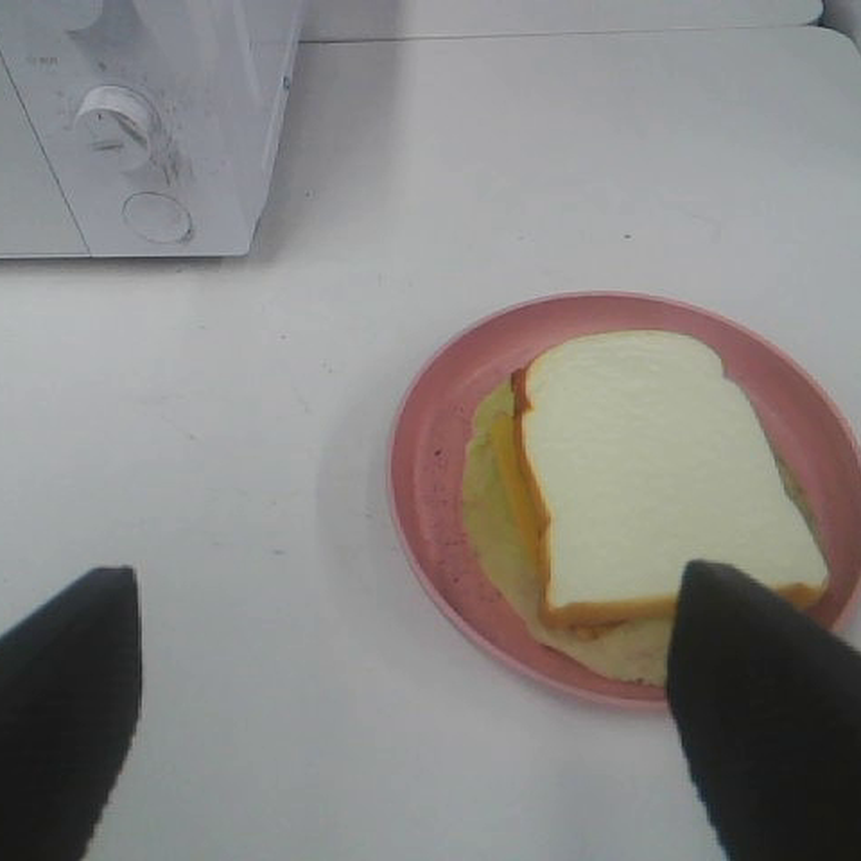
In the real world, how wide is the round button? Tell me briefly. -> Something like 35 mm.
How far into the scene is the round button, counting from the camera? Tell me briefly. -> 489 mm.
